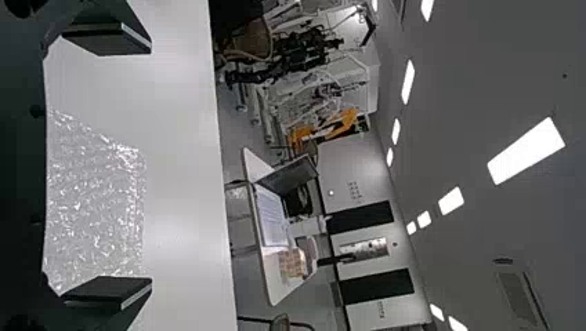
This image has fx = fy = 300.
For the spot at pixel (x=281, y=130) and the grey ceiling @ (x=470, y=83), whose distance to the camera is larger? The spot at pixel (x=281, y=130)
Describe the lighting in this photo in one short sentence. The room is lit by bright white rectangular ceiling lights.
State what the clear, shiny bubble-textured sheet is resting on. The clear bubble-textured sheet is resting on a white tabletop.
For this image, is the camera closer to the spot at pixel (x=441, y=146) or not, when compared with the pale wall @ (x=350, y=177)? Yes
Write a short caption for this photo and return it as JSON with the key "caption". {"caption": "A sideways view of a workroom, with bubble wrap on a white table between two dark gripper fingers"}
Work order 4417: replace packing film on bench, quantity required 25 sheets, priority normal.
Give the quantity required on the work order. The quantity required is 25 sheets.
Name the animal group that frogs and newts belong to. Frogs and newts are amphibians.
